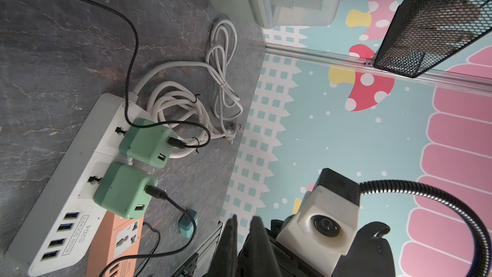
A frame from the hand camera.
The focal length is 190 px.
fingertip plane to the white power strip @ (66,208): 5.4 cm
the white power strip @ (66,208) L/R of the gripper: left
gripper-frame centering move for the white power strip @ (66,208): left 15.5 cm and down 4.9 cm
